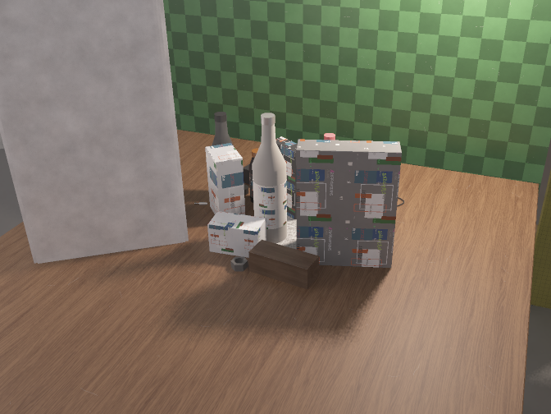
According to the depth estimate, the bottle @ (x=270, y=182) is 1.34 m from the camera.
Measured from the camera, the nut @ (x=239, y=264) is 1.32 m away.
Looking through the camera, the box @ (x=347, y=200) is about 1.25 m away.
